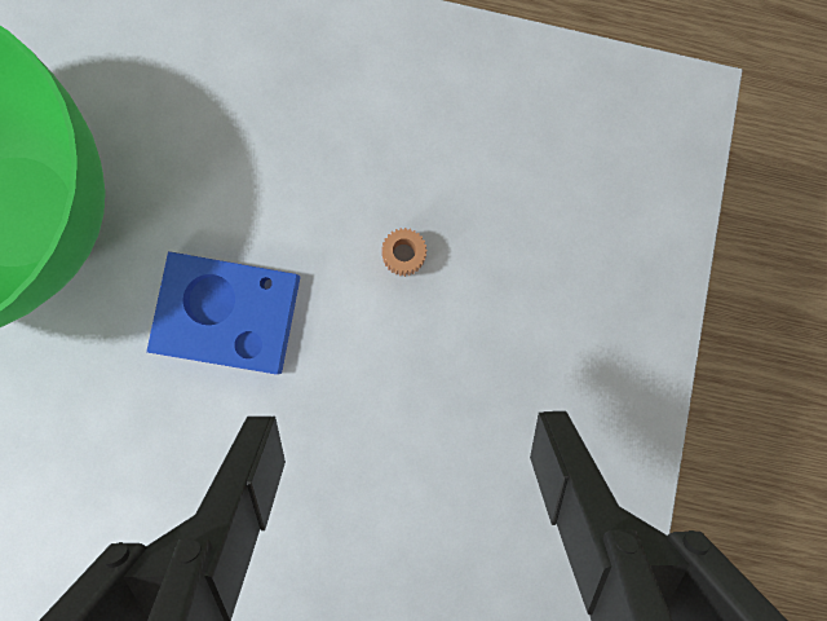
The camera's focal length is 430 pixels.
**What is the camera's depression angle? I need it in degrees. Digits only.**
86

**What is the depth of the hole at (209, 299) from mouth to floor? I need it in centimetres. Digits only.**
1

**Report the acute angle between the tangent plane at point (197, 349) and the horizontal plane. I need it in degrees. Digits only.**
0

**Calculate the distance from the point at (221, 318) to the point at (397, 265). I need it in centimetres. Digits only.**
13

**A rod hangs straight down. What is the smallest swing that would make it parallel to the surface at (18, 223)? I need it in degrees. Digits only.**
90

